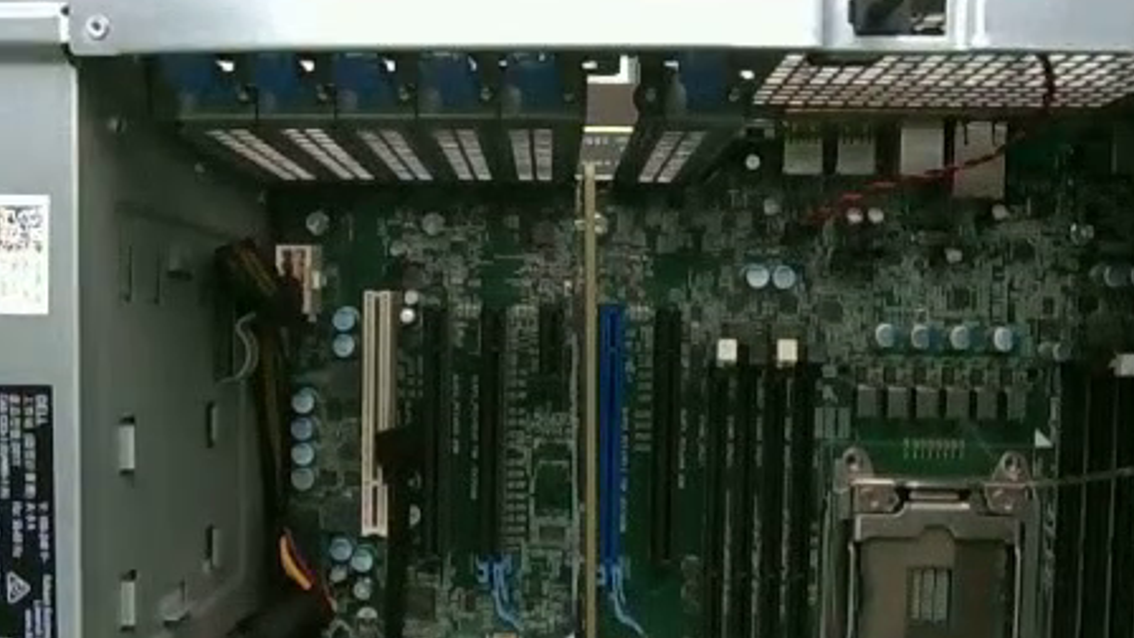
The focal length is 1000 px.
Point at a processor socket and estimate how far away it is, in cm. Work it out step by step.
Position in the image: (932, 558)
Edge pixels: (826, 589), (1036, 593)
Span in the image = √((1036 - 826)² + (593 - 589)²) = 210 px
Actual span ≈ 7.6 cm
Distance from the camera = focal length · actual span / span in the image = 1000 · 7.6 / 210 = 36.2 cm
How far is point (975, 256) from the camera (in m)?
0.352
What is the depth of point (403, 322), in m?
0.356
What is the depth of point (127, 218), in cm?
24.2
